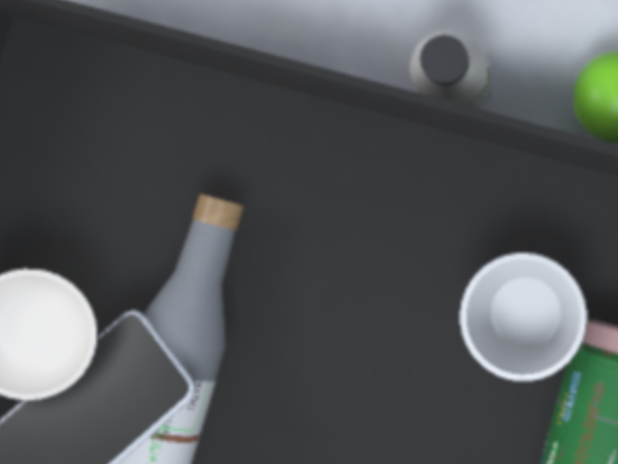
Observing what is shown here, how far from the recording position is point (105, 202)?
2.729 ft

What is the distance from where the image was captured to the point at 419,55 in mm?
711

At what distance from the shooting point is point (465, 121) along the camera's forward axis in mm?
695

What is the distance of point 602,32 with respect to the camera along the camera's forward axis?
76.5cm

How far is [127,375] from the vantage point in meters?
0.748
